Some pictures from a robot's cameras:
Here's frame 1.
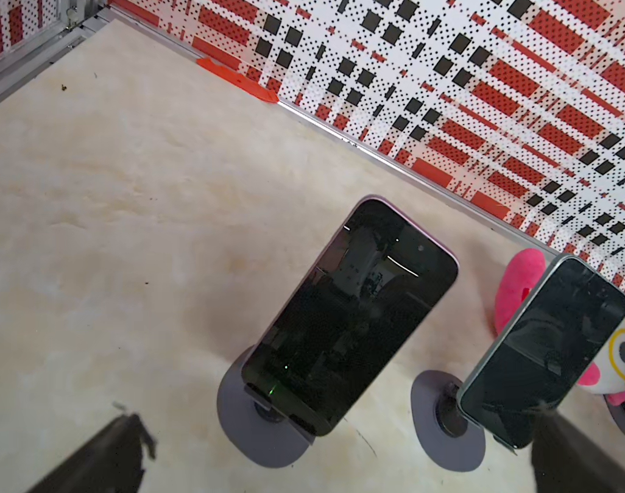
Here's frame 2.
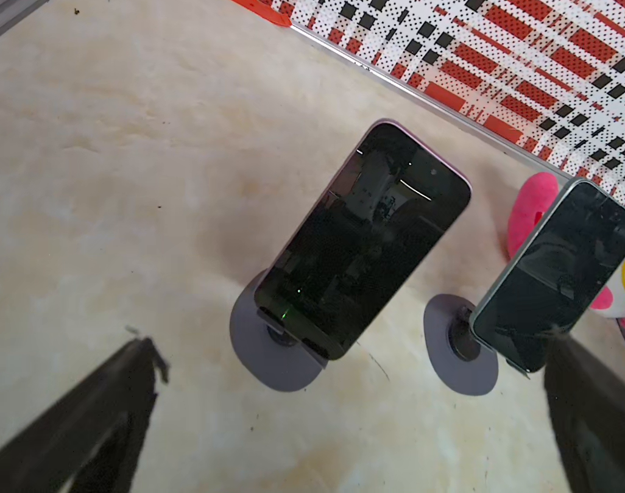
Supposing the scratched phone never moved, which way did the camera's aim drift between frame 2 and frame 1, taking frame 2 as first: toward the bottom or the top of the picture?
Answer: the top
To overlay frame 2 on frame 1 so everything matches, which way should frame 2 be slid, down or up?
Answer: down
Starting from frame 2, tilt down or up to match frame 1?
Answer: up
